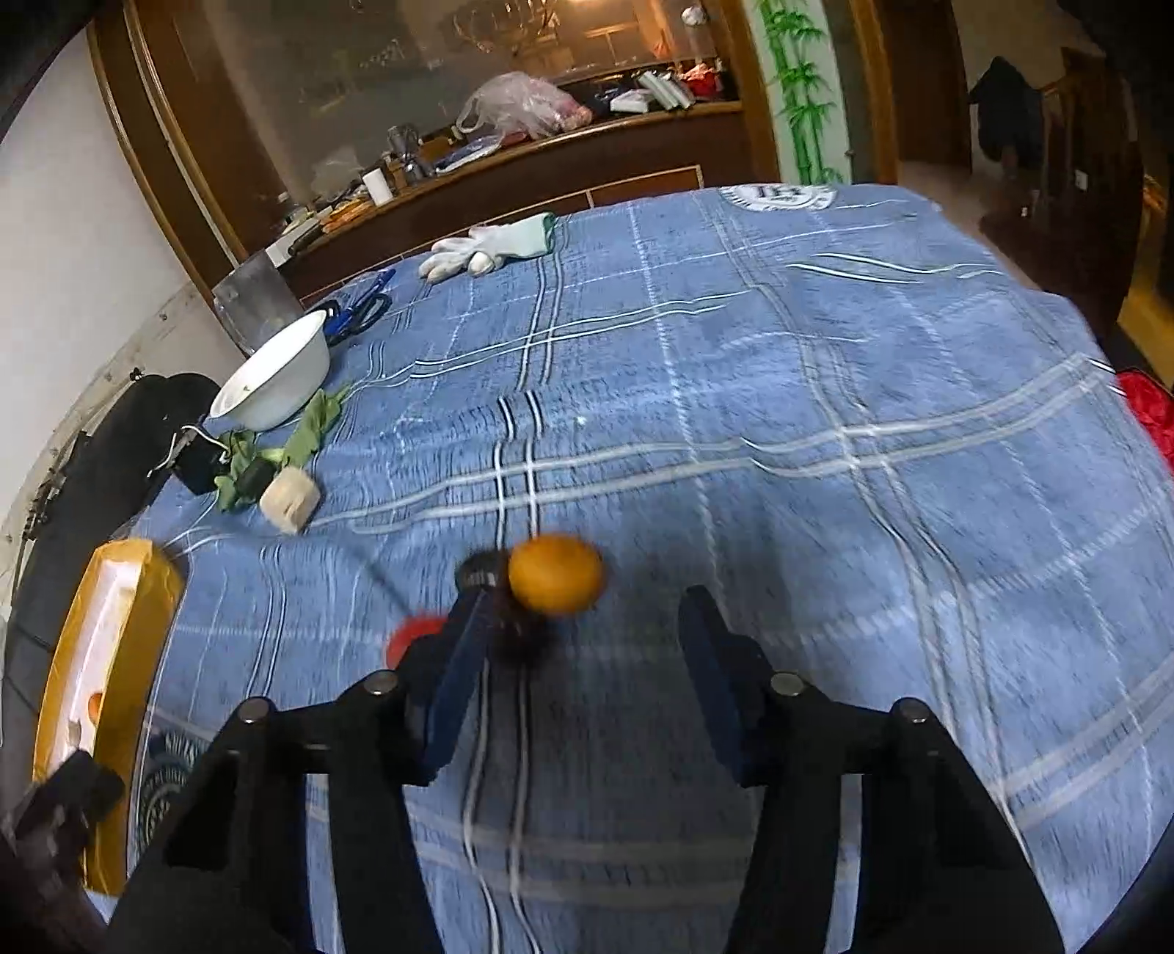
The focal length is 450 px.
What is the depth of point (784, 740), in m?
0.063
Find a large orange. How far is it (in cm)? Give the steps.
Pixel: (556, 571)
Opposite edges: (508, 574), (604, 574)
Span in pixels = 604 - 508 = 96 px
Real span ≈ 3.2 cm
Distance from the camera = focal length × real span / span in pixels = 450 × 3.2 / 96 = 15.0 cm
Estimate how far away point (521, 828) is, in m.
0.110
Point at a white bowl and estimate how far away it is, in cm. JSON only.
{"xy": [287, 369], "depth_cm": 31.1}
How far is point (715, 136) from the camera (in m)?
0.570
